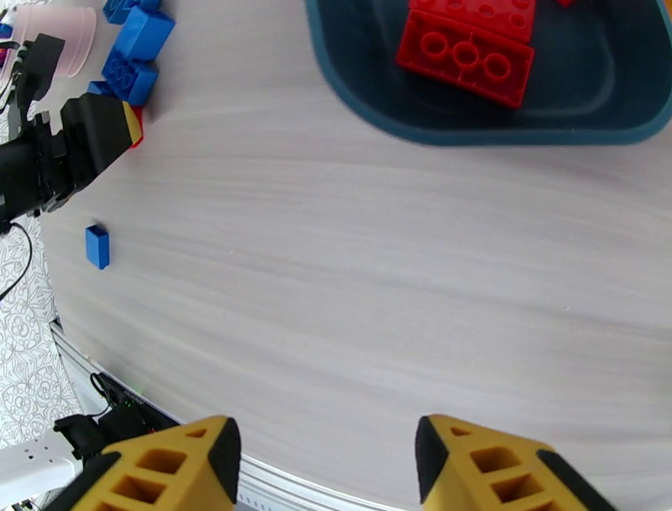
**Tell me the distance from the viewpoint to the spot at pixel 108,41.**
9.8 in.

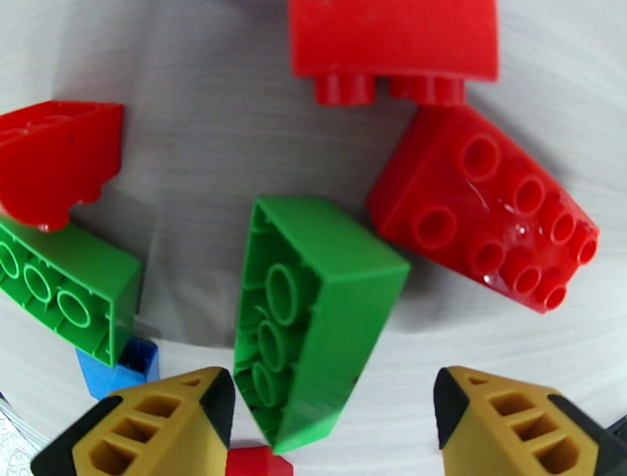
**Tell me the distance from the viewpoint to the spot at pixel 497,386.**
2.8 in.

